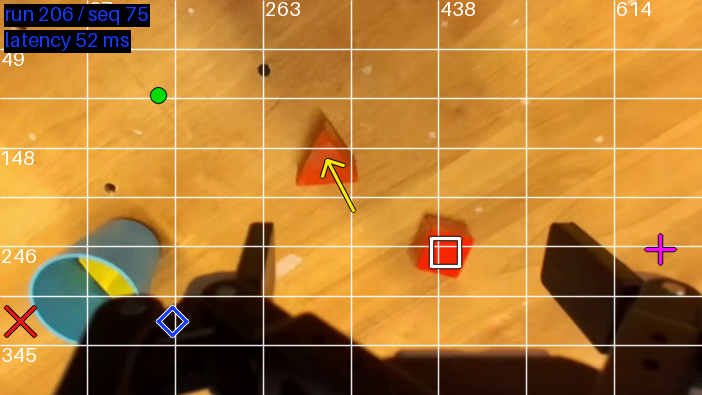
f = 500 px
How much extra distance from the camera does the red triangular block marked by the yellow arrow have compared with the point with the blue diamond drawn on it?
Approximately 27.3 cm

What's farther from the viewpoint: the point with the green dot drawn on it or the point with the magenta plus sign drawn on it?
The point with the magenta plus sign drawn on it

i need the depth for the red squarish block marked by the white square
Approximately 42.8 cm

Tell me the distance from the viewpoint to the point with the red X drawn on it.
Approximately 46.5 cm

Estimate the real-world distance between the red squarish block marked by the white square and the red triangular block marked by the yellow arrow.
Approximately 13.1 cm

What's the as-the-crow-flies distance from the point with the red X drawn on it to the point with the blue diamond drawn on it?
Approximately 46.2 cm

